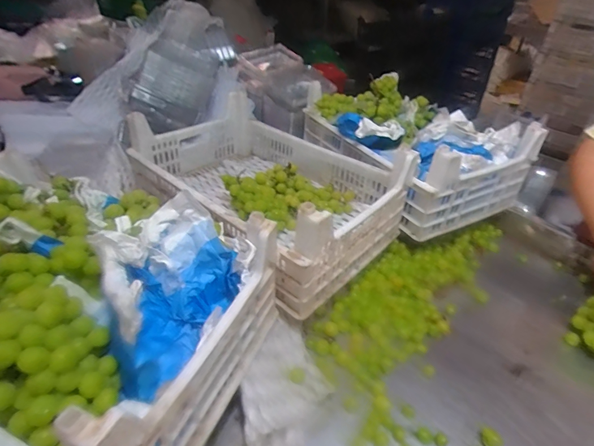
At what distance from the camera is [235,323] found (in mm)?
514

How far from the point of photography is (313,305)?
696 millimetres

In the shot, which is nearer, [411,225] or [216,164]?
[411,225]

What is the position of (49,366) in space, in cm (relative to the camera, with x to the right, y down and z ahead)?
(-27.0, 15.7, 39.6)

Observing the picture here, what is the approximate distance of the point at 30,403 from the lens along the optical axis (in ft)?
1.28

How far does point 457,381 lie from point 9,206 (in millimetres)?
887

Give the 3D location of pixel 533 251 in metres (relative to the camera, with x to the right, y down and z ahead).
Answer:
(0.610, 0.072, 0.935)

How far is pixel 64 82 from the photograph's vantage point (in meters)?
1.49

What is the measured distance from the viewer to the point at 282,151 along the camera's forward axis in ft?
3.43

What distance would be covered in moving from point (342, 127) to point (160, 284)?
2.205ft

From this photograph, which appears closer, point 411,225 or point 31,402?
point 31,402

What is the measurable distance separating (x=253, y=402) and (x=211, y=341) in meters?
0.18

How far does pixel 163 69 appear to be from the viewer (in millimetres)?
1098

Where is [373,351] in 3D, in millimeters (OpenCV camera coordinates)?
(148, 247, 698)

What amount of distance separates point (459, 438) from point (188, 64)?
1.08 meters

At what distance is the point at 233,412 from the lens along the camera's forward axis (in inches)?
24.80

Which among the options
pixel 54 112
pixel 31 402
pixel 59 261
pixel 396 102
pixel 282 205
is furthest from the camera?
pixel 54 112

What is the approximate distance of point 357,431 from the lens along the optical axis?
1.886ft

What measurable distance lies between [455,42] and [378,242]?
2013mm

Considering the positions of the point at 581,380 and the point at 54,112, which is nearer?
the point at 581,380

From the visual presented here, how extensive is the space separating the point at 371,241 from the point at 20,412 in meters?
0.63

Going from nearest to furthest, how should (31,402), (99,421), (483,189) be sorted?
(99,421)
(31,402)
(483,189)

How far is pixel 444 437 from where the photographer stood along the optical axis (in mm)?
570
